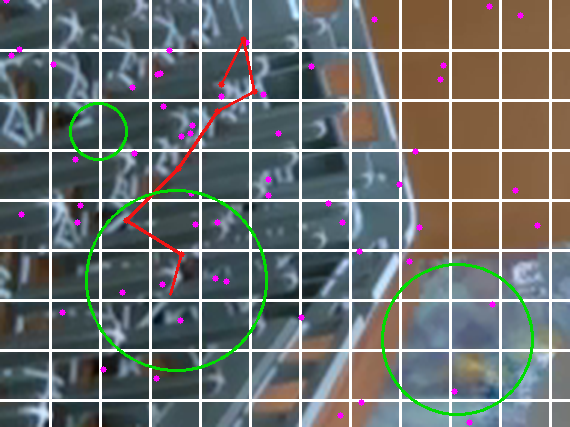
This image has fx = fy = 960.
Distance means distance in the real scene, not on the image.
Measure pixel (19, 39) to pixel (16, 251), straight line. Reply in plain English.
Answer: 9.3 centimetres
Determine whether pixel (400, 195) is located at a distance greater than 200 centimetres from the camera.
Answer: nope
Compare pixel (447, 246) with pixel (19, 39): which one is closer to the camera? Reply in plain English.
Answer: The closer one is pixel (19, 39).
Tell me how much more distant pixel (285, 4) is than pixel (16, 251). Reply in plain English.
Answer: Roughly 21.2 centimetres.
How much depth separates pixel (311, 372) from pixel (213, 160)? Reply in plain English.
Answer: Pixel (213, 160) is farther by 8.3 centimetres.
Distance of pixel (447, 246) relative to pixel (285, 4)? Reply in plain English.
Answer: Close to 40.5 centimetres.
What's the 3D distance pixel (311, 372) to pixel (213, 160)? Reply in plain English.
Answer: About 15.7 centimetres.
